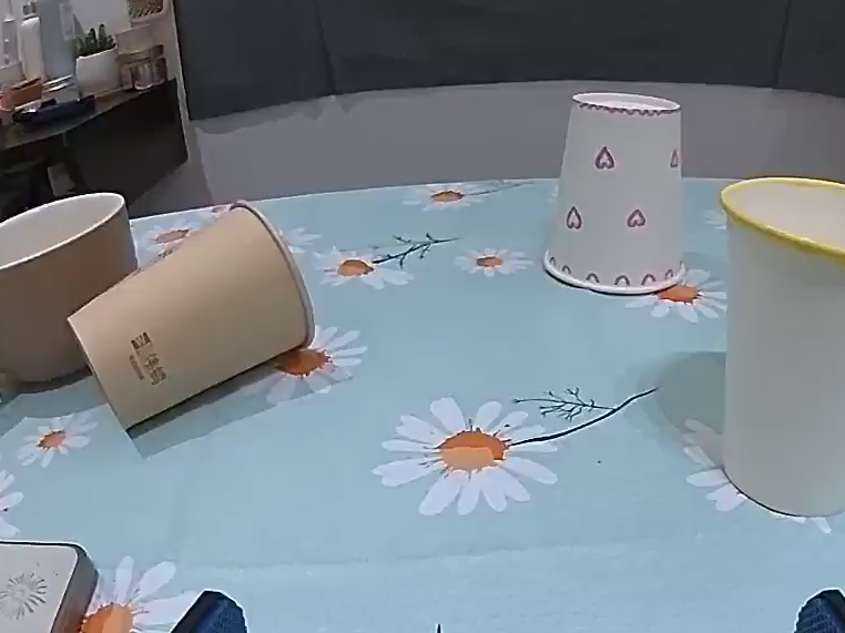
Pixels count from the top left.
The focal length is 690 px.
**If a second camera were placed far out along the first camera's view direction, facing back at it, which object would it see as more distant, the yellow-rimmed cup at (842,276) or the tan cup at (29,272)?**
the yellow-rimmed cup

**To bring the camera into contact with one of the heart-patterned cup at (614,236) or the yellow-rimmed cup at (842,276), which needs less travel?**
the yellow-rimmed cup

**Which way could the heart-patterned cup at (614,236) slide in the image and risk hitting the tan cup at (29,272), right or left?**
left

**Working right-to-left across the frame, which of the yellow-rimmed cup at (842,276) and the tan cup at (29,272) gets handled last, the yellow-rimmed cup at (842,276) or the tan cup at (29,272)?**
the tan cup

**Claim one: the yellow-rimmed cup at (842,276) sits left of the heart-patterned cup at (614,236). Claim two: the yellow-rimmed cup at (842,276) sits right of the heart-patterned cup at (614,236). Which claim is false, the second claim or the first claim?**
the first claim

